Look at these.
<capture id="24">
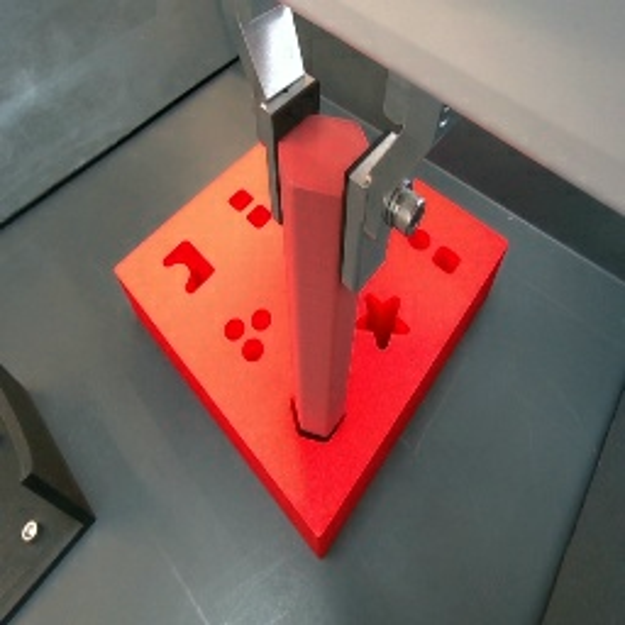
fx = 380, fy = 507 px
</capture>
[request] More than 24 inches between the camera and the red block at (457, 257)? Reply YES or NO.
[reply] NO.
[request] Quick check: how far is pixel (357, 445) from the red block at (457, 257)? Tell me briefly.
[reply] Somewhere around 5.6 inches.
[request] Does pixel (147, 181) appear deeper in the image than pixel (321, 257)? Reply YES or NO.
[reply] YES.
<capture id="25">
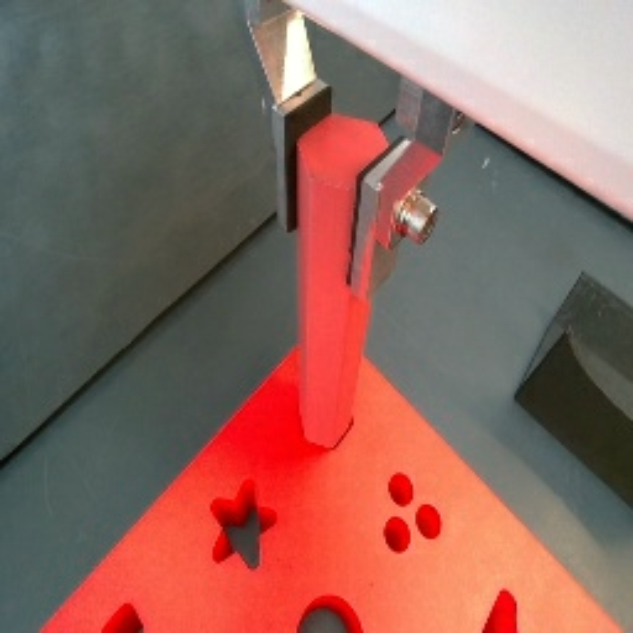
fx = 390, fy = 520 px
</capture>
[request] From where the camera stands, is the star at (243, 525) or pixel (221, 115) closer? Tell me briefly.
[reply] The star at (243, 525) sits closer.
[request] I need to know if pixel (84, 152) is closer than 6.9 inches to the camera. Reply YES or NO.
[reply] NO.
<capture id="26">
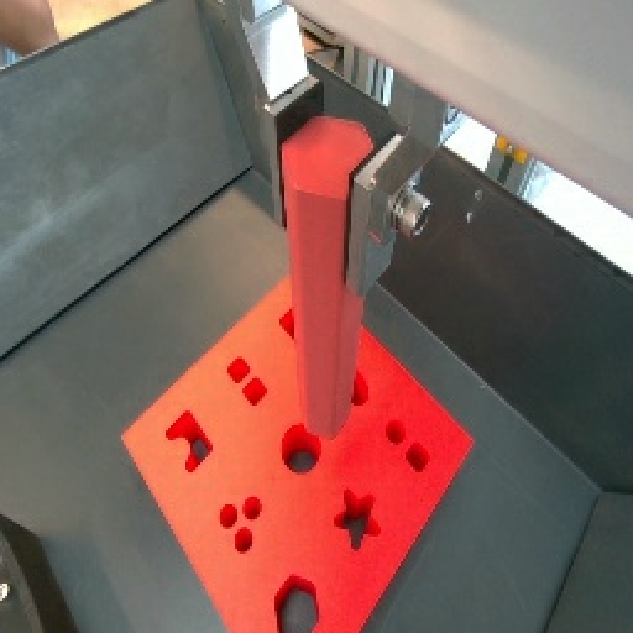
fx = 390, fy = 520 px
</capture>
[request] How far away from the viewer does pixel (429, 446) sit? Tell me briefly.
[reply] Pixel (429, 446) sits about 13.5 inches away.
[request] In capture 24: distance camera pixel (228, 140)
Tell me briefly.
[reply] Estimated at 18.0 inches.
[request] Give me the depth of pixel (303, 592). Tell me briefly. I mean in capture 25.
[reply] It's 7.9 inches away.
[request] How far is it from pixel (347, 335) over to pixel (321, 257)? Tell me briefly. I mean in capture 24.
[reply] They're about 1.9 inches apart.
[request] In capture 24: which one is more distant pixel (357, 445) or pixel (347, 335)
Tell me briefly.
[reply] Probably pixel (357, 445).
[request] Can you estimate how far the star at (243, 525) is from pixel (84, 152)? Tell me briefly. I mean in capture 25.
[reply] Just about 9.1 inches.
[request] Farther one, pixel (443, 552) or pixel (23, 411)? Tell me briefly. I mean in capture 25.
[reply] Pixel (23, 411) is the farther one.
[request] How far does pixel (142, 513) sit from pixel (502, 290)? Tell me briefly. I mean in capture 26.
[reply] 14.7 inches or so.
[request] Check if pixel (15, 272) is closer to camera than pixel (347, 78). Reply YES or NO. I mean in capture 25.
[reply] YES.
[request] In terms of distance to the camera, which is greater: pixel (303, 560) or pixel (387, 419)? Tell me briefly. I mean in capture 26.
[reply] Looks like pixel (387, 419).
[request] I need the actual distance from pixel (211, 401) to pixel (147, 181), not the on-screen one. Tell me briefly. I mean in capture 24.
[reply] Around 10.1 inches.
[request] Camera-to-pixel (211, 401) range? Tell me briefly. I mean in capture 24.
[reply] Depth: 10.2 inches.
